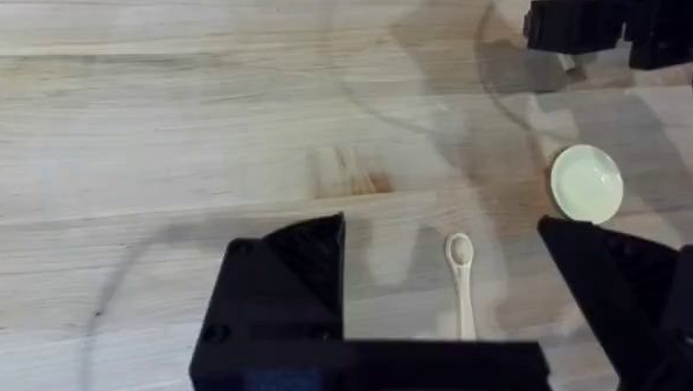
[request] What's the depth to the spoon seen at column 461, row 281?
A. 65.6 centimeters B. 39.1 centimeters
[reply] B.
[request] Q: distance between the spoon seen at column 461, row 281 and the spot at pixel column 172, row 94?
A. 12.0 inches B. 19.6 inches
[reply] A.
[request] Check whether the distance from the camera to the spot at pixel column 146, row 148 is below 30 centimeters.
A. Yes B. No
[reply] B.
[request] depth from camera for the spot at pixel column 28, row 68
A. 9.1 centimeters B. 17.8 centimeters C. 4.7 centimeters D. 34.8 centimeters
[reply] D.
